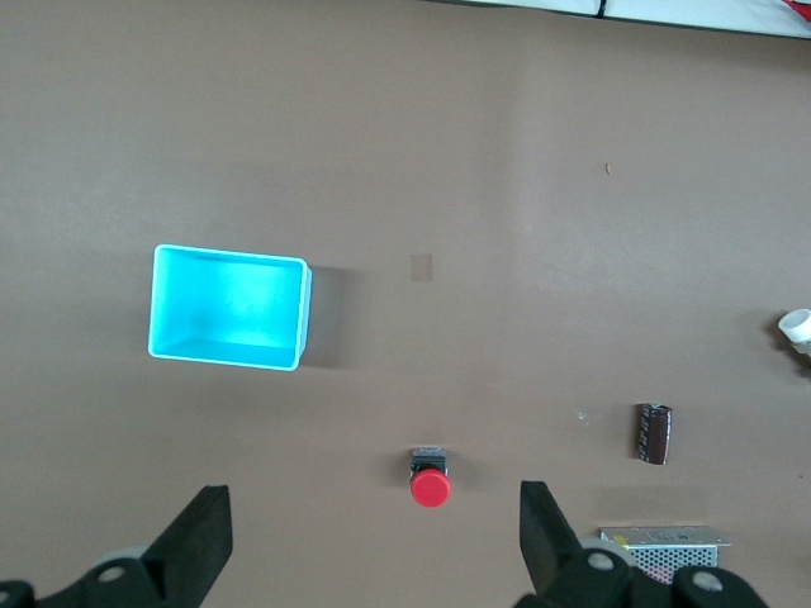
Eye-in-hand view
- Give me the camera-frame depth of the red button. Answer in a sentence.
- From the viewpoint of this photo, the red button is 0.481 m away.
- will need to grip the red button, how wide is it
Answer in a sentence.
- The physical width of the red button comes out to 0.039 m.
